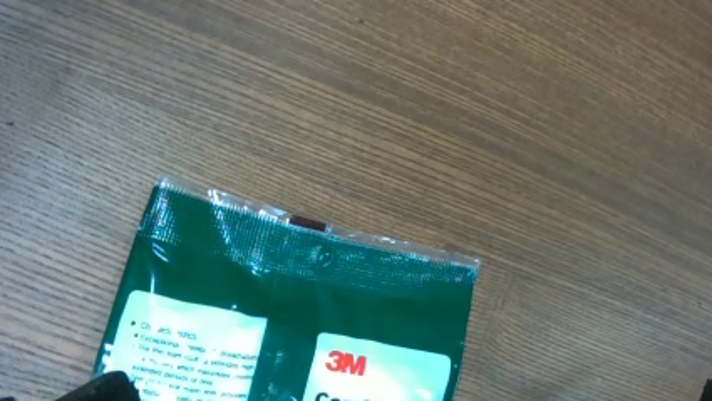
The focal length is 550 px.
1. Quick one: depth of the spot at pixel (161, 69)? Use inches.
I'd estimate 9.1 inches.
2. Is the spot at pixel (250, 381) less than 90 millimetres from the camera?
nope
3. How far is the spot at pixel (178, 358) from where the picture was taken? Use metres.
Estimated at 0.208 metres.
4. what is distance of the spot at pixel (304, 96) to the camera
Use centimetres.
It's about 24.0 centimetres away.
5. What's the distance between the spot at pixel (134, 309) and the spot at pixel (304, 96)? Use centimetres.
~10.7 centimetres
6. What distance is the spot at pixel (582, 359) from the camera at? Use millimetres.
I'd say 250 millimetres.
